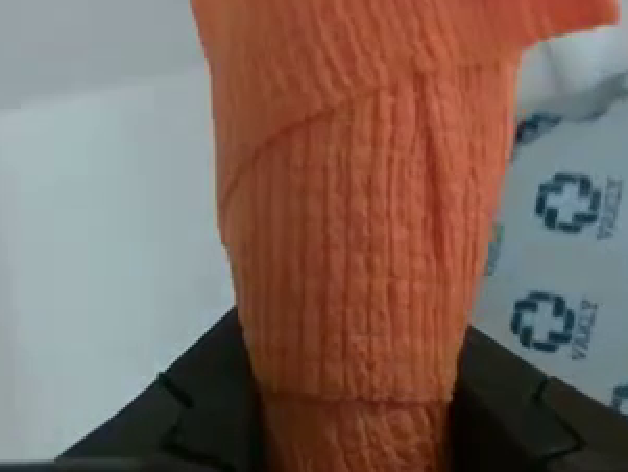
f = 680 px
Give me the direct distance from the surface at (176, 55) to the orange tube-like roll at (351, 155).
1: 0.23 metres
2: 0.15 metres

1: 0.23 metres

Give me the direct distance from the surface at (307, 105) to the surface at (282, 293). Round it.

0.02 metres

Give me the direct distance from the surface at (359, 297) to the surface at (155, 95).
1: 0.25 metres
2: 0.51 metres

1: 0.25 metres

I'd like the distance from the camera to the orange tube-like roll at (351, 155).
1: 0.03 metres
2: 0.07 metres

2: 0.07 metres

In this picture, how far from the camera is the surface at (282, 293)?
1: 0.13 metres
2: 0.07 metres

2: 0.07 metres

